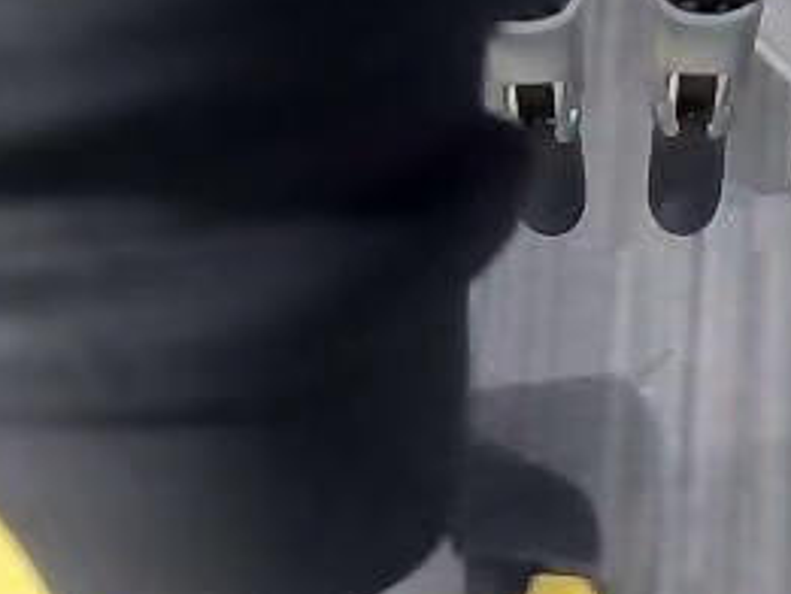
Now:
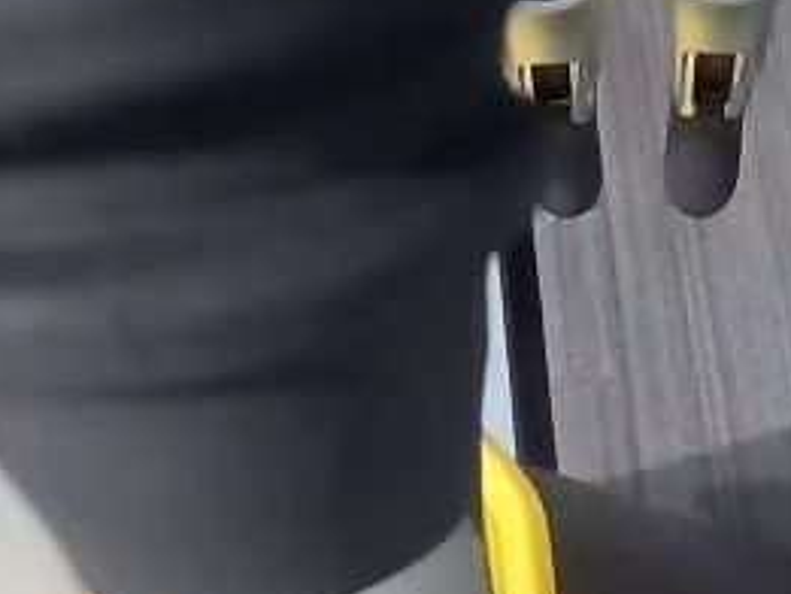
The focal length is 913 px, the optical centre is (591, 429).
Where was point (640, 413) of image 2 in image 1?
[492, 343]
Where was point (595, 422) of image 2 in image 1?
hidden
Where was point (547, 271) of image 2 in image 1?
hidden
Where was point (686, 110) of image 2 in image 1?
on the gripper
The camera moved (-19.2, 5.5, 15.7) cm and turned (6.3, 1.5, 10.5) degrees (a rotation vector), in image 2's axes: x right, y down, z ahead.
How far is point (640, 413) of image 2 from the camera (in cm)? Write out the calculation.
Same point in image 1: (492, 343)
Lens distortion: small
With the camera's turn undone = (492, 343) rotated by (-6.3, -1.5, -10.5) degrees = (463, 465)
Shift in x = 463 - 640 = -177 px
Pixels from centre = 463 - 591 = -128 px
Depth = (focal length * move right - pixels from centre * move ahead) / shift = (913 * (-19.2) - (-128) * 15.7) / (-177) = (-17529.6 - (-2009.6)) / (-177) = -15520 / (-177) = 87.7 cm
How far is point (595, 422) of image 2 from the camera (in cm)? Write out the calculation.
Same point in image 1: hidden, so can't triangulate
Depth by eye: about 91.5 cm
